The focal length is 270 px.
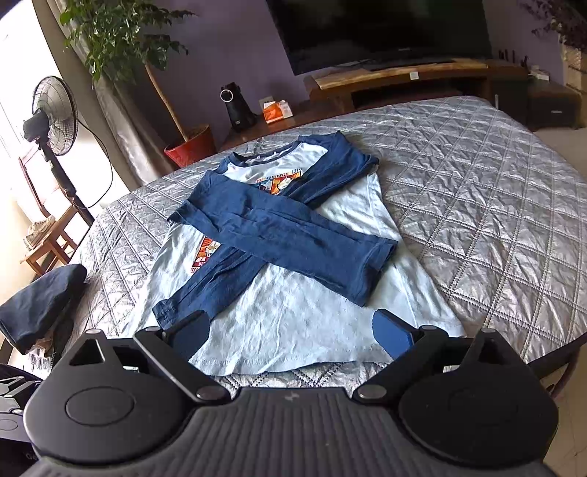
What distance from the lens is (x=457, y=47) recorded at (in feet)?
2.871

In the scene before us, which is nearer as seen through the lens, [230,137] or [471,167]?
[471,167]

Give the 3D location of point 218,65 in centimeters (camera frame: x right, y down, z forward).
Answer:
(-39.4, -100.2, 120.7)

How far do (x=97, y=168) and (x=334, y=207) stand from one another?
1.339 m

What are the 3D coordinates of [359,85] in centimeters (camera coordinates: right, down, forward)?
(28.1, -66.9, 94.6)

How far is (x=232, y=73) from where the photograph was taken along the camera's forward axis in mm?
1254

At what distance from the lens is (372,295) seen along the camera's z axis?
0.884 feet

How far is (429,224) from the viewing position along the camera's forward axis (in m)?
0.312

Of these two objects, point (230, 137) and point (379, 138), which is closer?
point (379, 138)

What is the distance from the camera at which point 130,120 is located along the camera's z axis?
109.4 cm

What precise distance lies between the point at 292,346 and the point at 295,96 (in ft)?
4.816

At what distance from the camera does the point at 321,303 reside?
28.5cm

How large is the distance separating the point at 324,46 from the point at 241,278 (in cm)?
113.7

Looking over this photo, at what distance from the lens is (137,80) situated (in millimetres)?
1023

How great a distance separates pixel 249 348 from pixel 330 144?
0.426m

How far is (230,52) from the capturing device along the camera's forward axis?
1.163 metres

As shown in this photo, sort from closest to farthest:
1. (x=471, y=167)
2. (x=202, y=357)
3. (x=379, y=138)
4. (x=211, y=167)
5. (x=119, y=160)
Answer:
(x=202, y=357) → (x=471, y=167) → (x=379, y=138) → (x=211, y=167) → (x=119, y=160)

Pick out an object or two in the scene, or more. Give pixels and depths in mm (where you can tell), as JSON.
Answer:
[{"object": "orange tissue box", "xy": [277, 110], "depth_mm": 1169}, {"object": "red plant pot", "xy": [193, 147], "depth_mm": 1143}, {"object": "TV stand", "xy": [404, 77], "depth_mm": 909}, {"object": "folded dark garment", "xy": [40, 308]}, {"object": "quilted silver table cover", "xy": [495, 220], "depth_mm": 275}, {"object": "light blue shirt", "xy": [294, 323], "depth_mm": 278}]
